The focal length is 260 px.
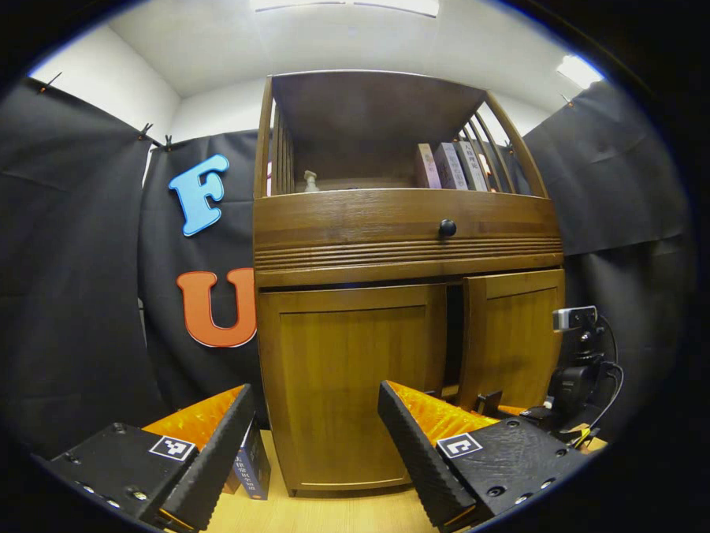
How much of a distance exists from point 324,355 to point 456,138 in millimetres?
813

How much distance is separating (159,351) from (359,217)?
825 millimetres

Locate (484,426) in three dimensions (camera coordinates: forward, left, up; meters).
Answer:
(0.079, -0.061, -0.078)

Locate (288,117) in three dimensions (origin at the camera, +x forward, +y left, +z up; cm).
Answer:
(55.2, 16.1, 46.1)

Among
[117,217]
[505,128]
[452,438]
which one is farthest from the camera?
[117,217]

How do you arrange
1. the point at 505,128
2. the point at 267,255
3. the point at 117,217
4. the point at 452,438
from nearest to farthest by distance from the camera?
the point at 452,438, the point at 267,255, the point at 505,128, the point at 117,217

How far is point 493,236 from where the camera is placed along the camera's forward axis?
0.33m

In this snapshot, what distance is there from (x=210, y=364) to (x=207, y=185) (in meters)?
0.70

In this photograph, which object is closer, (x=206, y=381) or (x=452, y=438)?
(x=452, y=438)

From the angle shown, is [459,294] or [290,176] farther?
[290,176]

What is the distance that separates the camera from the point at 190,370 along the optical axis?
635mm

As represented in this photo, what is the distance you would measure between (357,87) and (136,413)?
1248mm

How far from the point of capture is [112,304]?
0.47 metres

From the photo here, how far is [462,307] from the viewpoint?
1.060ft

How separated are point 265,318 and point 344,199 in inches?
8.05

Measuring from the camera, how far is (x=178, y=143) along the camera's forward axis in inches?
29.57

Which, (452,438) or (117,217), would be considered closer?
(452,438)

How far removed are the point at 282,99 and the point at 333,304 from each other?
0.57 meters

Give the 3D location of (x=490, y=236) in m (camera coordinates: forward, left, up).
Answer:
(0.334, -0.202, 0.052)

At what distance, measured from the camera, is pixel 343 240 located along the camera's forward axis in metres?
0.32

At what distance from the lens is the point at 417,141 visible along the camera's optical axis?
70.8cm

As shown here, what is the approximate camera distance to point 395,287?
317 mm

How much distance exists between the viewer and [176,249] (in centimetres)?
67.5
